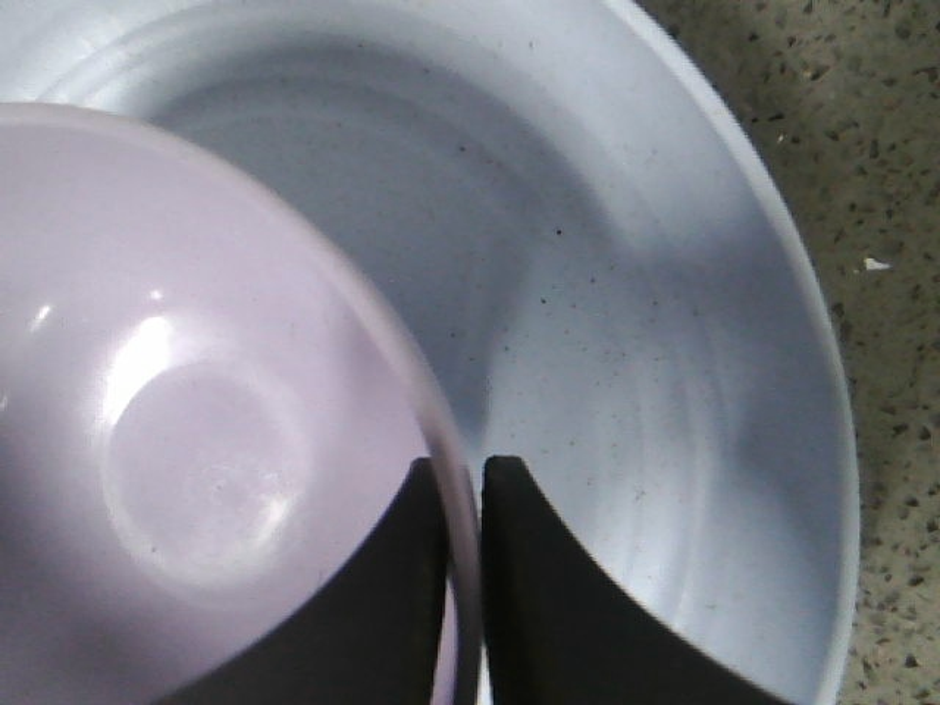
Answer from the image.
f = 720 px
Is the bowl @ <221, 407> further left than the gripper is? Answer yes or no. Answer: yes
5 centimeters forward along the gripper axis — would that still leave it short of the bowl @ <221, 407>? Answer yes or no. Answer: no
